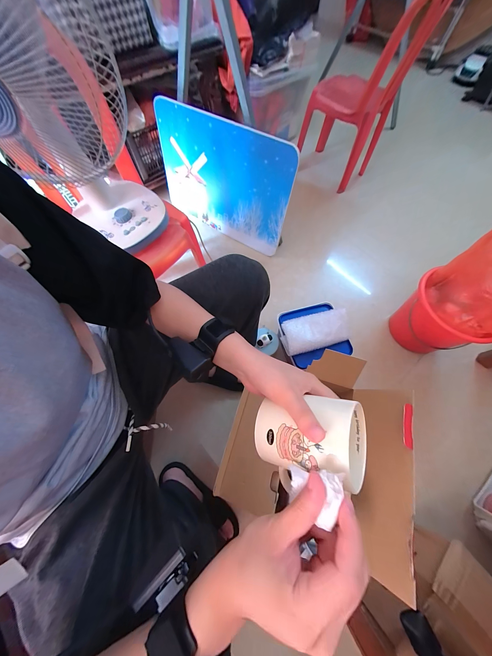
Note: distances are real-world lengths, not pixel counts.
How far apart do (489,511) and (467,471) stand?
0.089 m

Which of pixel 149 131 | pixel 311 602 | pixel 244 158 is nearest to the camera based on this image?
pixel 311 602

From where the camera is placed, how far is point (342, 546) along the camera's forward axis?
0.139 metres

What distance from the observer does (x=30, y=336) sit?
19.2 centimetres

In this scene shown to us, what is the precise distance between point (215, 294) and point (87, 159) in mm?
378

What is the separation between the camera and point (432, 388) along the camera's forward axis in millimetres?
737

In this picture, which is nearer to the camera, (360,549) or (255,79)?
(360,549)

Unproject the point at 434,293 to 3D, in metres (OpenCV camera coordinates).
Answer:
(0.552, -0.103, 0.637)

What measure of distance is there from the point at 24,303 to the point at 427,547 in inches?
32.08

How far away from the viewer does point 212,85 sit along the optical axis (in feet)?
2.718

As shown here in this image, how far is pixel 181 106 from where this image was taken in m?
0.654

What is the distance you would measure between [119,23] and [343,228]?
0.982 metres

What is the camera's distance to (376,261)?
2.945 ft

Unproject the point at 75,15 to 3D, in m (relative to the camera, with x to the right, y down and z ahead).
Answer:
(-0.451, -0.827, 0.574)

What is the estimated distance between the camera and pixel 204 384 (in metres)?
0.726

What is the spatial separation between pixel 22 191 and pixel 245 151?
0.687 metres

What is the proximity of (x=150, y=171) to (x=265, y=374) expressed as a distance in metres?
1.106

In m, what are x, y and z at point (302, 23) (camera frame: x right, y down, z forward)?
(0.206, -1.102, 0.787)

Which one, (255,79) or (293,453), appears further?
(255,79)

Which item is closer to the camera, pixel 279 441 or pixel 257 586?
pixel 257 586

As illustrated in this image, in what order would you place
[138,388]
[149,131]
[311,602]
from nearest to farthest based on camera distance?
[311,602], [138,388], [149,131]

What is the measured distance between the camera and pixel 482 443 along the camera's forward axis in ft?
2.164

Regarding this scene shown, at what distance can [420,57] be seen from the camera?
5.266ft
